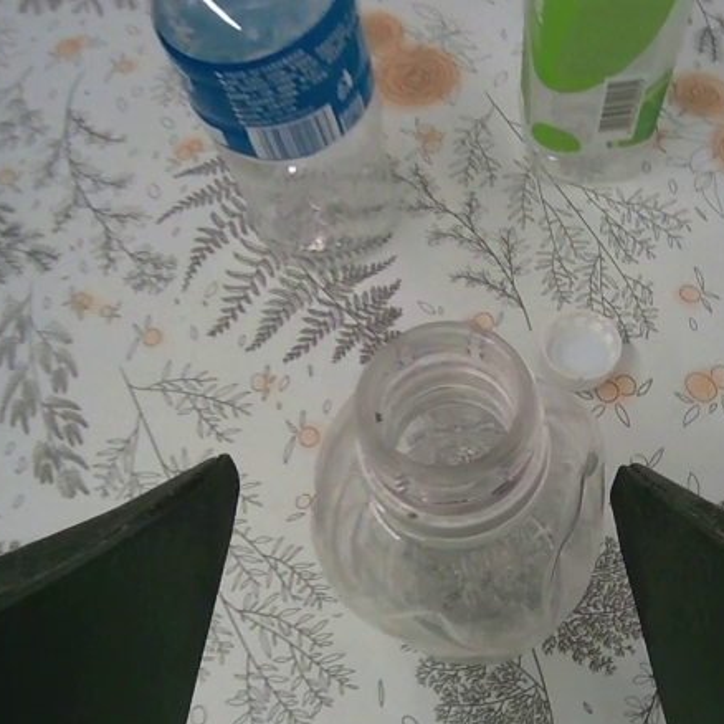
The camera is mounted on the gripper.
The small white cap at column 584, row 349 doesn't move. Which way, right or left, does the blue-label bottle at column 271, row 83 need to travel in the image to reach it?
Right
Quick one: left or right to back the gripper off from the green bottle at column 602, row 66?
Left
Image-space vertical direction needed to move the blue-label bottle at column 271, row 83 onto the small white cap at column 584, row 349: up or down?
Down
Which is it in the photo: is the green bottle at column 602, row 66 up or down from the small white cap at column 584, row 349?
Up
